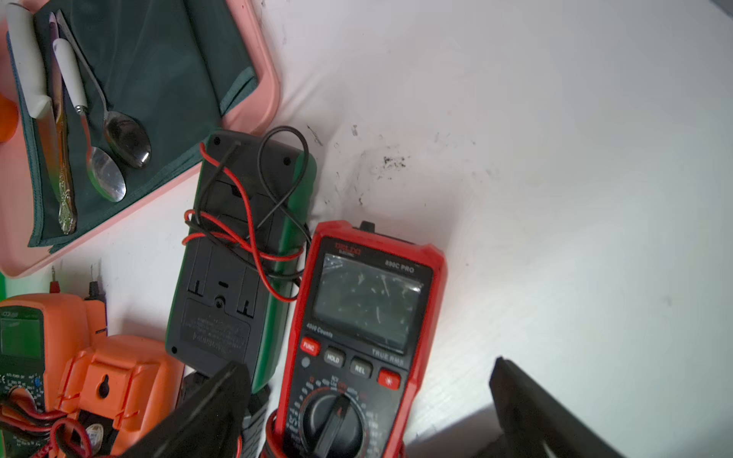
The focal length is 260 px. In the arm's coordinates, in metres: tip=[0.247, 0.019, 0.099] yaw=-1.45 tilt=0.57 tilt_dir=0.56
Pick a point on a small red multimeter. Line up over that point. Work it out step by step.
Small red multimeter: pixel (370, 296)
Where the gripper would land: (390, 332)
Error right in the image ≈ -0.011 m
Error up in the image ≈ 0.016 m
Image right, in the arm's axes = (cos(yaw), sin(yaw)) = (cos(-1.45), sin(-1.45)) = (0.121, -0.993)
Image up, in the arm's axes = (-sin(yaw), cos(yaw)) = (0.993, 0.121)
Move = error right × image right + error up × image up = -0.011 × (0.121, -0.993) + 0.016 × (0.993, 0.121) = (0.015, 0.013) m
New position = tip + move = (0.247, 0.019) + (0.015, 0.013) = (0.262, 0.032) m
Length of the move = √(0.015² + 0.013²) = 0.01985 m
Lined up before moving (within 0.02 m)? 0.01985 < 0.02, so yes
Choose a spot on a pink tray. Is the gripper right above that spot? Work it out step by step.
Pink tray: pixel (250, 116)
Where the gripper would land: (390, 332)
Error right in the image ≈ -0.128 m
Error up in the image ≈ 0.141 m
Image right, in the arm's axes = (cos(yaw), sin(yaw)) = (cos(-1.45), sin(-1.45)) = (0.121, -0.993)
Image up, in the arm's axes = (-sin(yaw), cos(yaw)) = (0.993, 0.121)
Move = error right × image right + error up × image up = -0.128 × (0.121, -0.993) + 0.141 × (0.993, 0.121) = (0.125, 0.144) m
New position = tip + move = (0.247, 0.019) + (0.125, 0.144) = (0.372, 0.163) m
Length of the move = √(0.125² + 0.144²) = 0.191 m
Lined up (within 0.02 m)? 0.191 ≥ 0.02, so no
